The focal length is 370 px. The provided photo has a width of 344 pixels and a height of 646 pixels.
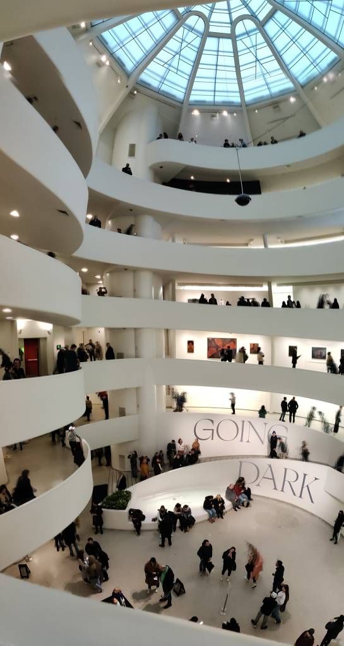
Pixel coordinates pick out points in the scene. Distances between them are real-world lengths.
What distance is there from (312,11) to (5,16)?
21932 millimetres

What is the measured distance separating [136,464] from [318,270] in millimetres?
13326

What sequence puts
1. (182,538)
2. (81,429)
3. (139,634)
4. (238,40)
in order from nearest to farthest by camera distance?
(139,634) < (182,538) < (81,429) < (238,40)

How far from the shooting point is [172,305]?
19891 mm

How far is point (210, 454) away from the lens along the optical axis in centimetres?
2050

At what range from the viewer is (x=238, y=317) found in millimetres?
19844

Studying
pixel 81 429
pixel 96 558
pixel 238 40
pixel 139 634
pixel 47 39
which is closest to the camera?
pixel 139 634

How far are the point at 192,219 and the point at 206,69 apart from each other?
9645mm

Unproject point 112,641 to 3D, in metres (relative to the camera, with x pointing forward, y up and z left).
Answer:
(1.74, -1.48, 0.28)

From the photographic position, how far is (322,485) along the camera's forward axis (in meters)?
15.8

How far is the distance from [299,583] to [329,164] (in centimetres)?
2101

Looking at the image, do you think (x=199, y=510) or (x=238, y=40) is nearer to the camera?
(x=199, y=510)

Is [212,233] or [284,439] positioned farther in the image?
[212,233]

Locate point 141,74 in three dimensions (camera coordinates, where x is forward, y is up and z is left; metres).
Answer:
(21.69, 14.46, 1.76)

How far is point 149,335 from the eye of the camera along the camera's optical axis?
20234mm

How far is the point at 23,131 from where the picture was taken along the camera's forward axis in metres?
6.49

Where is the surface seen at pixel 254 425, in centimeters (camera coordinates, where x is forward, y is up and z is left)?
(1983, -544, -439)

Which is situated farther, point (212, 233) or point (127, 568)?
point (212, 233)

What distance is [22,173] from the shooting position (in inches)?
265

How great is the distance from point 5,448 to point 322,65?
24.7 metres

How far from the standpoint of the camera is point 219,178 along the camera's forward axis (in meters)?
24.5

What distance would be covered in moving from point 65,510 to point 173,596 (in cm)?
467

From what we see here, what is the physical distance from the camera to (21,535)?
7.54 meters
